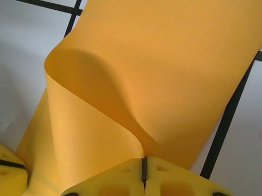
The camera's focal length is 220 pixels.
Measured from the camera, the paper at (183, 51) is 96mm away.
The camera's distance to the point at (27, 93) comes out to 141mm.
The distance of the paper at (183, 51) from the point at (131, 2) is about 40mm.
Depth comparison of the point at (10, 22) and the point at (180, 10): the farther is the point at (10, 22).
